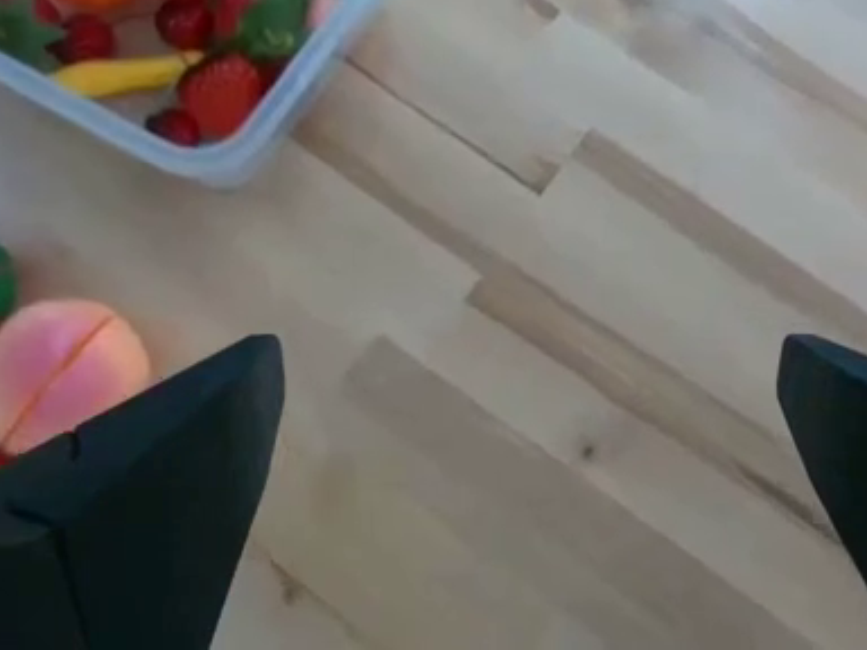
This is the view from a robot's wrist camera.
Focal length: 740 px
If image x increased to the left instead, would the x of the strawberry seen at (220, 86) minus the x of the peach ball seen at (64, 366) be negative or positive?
negative
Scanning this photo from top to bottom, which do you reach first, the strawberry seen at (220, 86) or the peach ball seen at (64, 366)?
the strawberry
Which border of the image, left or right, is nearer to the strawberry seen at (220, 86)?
left
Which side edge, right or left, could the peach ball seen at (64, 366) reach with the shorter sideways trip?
left
